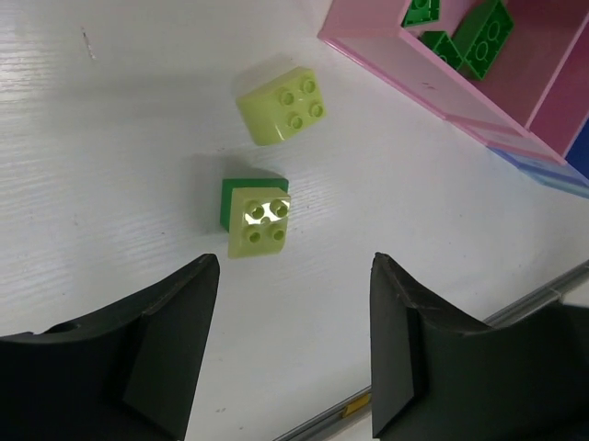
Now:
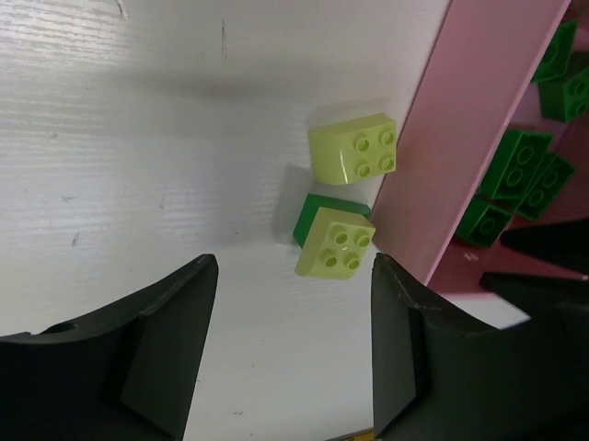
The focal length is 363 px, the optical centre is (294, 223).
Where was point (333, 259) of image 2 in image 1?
[256, 234]
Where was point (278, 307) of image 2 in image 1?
[228, 296]
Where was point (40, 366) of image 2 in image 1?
on the gripper
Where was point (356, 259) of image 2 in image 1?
[279, 229]
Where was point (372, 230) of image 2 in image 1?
[287, 199]
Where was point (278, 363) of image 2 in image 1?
[245, 350]
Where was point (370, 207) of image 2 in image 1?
[289, 179]
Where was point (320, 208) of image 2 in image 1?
[234, 189]
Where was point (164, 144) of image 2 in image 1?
[59, 161]
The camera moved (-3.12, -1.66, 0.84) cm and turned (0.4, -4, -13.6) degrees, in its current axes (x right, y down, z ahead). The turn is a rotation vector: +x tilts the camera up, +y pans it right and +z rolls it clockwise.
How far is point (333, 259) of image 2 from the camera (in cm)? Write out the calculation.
In image 1: (256, 234)
Lens distortion: small
With the camera's turn undone = (256, 234) rotated by (-0.4, 4, 13.6) degrees = (279, 230)
Disparity in x = 279 - 333 = -54 px
Pixels from centre = 279 - 294 = -15 px
Depth = (focal length * move right - pixels from centre * move ahead) / disparity = (363 * (-3.12) - (-15) * 0.84) / (-54) = (-1132.56 - (-12.6)) / (-54) = -1119.96 / (-54) = 20.7 cm
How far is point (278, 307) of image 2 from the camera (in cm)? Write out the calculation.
In image 1: (228, 296)
Lens distortion: small
With the camera's turn undone = (228, 296) rotated by (-0.4, 4, 13.6) degrees = (238, 283)
Disparity in x = 238 - 278 = -40 px
Pixels from centre = 238 - 294 = -56 px
Depth = (focal length * move right - pixels from centre * move ahead) / disparity = (363 * (-3.12) - (-56) * 0.84) / (-40) = (-1132.56 - (-47.04)) / (-40) = -1085.52 / (-40) = 27.1 cm
